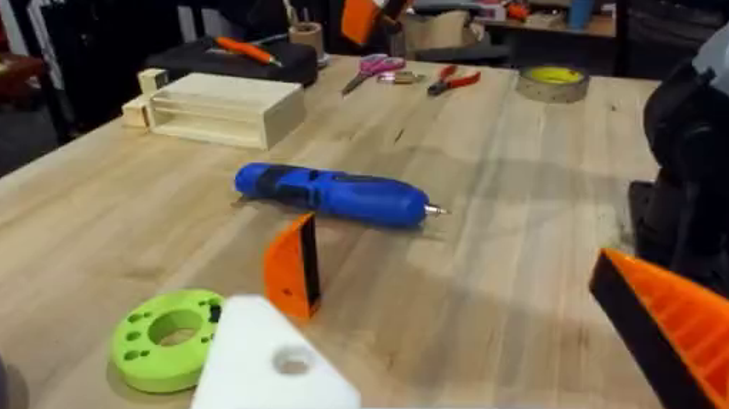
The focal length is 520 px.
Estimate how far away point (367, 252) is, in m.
0.477
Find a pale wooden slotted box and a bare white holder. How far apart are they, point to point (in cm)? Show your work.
Pale wooden slotted box: at (211, 106), depth ≈ 68.3 cm
Bare white holder: at (261, 376), depth ≈ 13.1 cm
Gap across the image ≈ 25.6 cm
Depth gap = 68.3 - 13.1 = 55.2 cm
Total distance = √(gap across the image² + depth gap²) = √(25.6² + 55.2²) = 60.8 cm
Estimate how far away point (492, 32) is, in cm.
191.2
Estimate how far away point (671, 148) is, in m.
0.396
